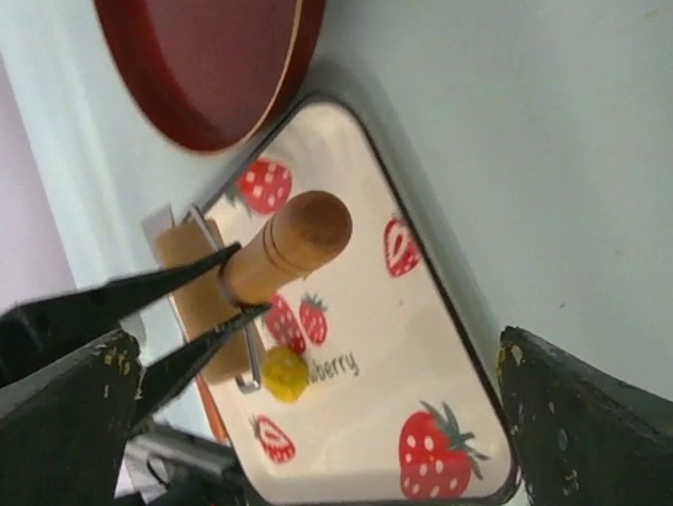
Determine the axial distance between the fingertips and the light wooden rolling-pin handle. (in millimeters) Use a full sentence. For the fingertips to be even with the light wooden rolling-pin handle, the arm must advance 79 mm.
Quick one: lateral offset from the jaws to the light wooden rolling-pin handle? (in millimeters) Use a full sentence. The left/right displacement of the light wooden rolling-pin handle relative to the tool tip is 6 mm to the left.
